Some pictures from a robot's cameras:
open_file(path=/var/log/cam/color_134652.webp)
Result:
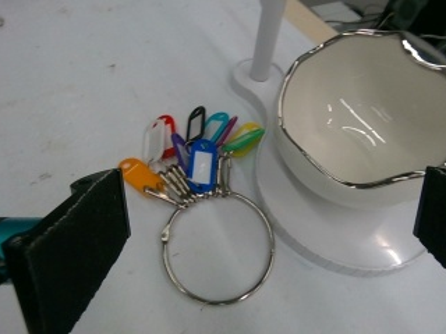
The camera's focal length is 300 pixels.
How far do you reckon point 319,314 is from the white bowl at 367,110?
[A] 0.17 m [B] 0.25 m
A
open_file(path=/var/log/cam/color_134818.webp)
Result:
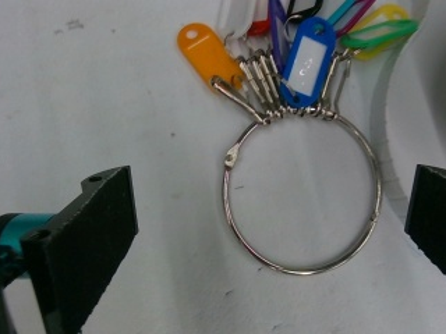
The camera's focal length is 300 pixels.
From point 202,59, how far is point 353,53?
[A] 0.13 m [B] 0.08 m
B
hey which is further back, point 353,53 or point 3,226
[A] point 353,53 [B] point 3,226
A
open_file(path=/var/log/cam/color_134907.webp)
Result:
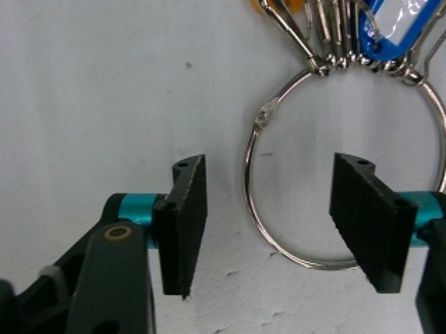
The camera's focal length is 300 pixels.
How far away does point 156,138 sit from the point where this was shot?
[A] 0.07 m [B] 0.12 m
B
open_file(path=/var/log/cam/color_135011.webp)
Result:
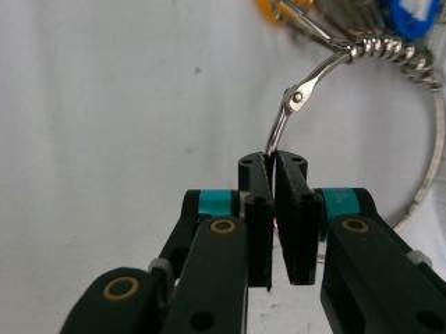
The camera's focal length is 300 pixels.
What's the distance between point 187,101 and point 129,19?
0.04 m
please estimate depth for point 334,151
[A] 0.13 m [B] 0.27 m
A
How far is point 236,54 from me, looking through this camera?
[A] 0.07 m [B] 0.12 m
B
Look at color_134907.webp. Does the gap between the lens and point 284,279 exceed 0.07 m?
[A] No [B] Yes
B
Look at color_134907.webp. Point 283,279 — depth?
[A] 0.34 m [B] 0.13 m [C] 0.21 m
B
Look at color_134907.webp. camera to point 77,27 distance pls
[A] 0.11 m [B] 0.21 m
A
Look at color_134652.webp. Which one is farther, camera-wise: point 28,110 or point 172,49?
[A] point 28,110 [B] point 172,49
B
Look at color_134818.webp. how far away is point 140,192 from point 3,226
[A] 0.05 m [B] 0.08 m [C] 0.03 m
B
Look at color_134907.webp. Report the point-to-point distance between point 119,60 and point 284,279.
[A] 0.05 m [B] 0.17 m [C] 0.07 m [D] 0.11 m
D
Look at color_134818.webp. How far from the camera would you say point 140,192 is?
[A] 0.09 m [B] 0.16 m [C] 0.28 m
B
